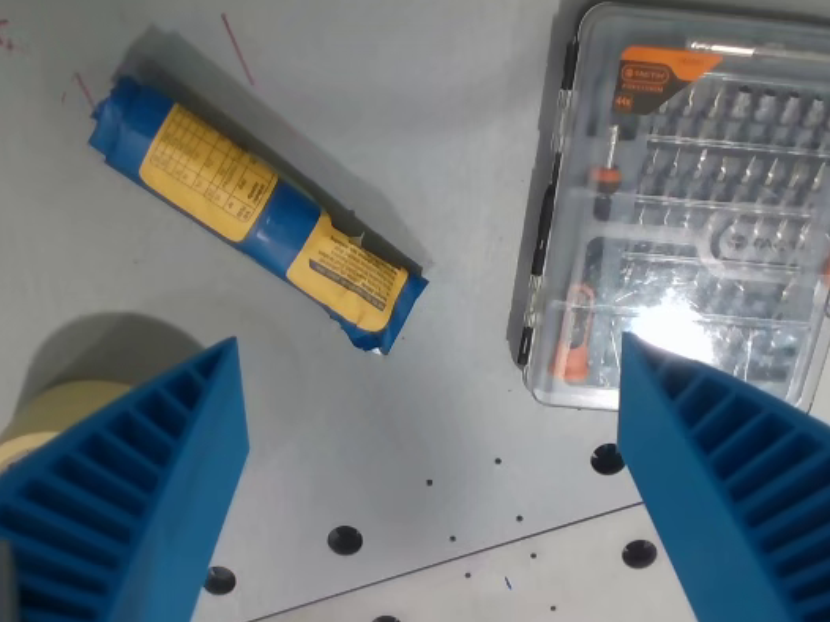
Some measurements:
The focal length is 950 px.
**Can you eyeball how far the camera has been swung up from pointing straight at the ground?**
22°.

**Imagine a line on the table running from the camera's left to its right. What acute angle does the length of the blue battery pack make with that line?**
39°.

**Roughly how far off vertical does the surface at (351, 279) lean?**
80°.

